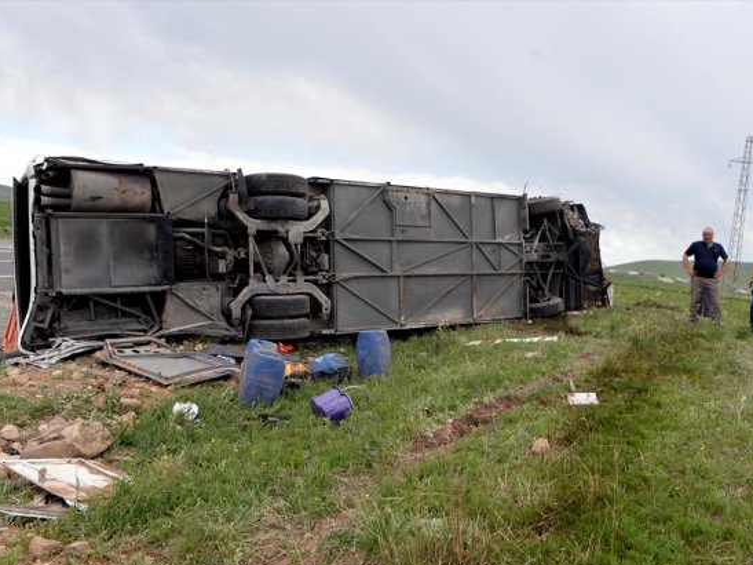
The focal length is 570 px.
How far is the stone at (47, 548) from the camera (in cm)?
320.5
